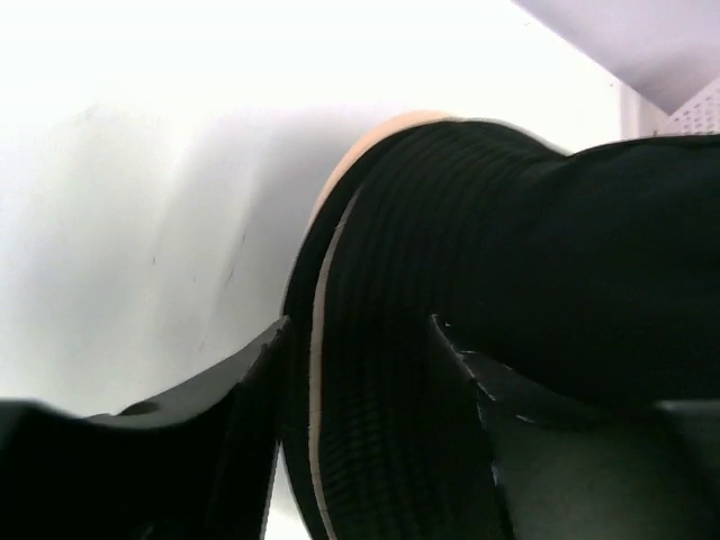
**Not the pixel distance, the real one: how far is pixel (207,406) from the black brim at (360,450)?**
8.7 cm

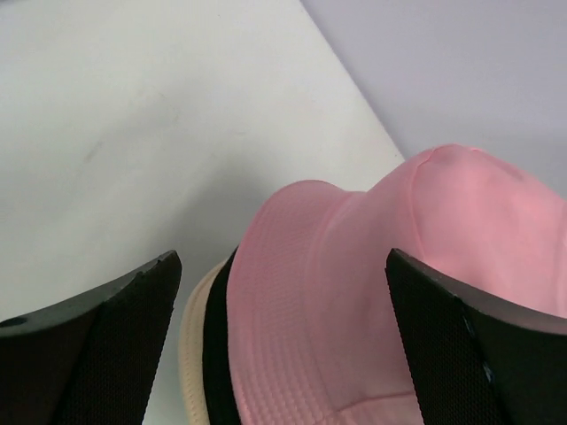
**Not the pixel distance, the real one: how far is pixel (330,70) from pixel (540,175)?**
43.9 cm

